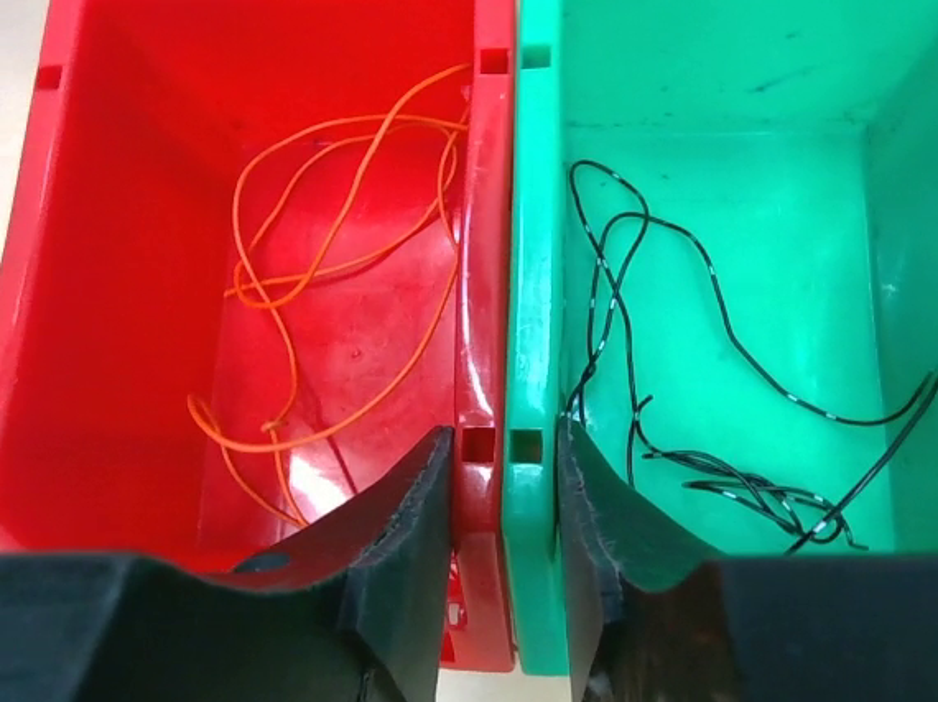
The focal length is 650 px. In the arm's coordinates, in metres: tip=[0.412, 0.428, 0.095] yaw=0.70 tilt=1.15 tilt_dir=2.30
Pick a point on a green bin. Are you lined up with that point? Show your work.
Green bin: pixel (840, 117)
Going straight down, the gripper lands at: (507, 437)
Gap right in the picture ≈ 0.103 m
Gap up in the picture ≈ 0.105 m
Picture right, in the arm's axes = (cos(yaw), sin(yaw)) = (cos(0.70), sin(0.70)) = (0.765, 0.644)
Picture up, in the arm's axes = (-sin(yaw), cos(yaw)) = (-0.644, 0.765)
Move = gap right × picture right + gap up × picture up = 0.103 × (0.765, 0.644) + 0.105 × (-0.644, 0.765) = (0.011, 0.147) m
Goal = tip + move = (0.412, 0.428) + (0.011, 0.147) = (0.423, 0.575) m
Distance to move = √(0.011² + 0.147²) = 0.147 m
Lined up (within 0.02 m)? 0.147 ≥ 0.02, so no
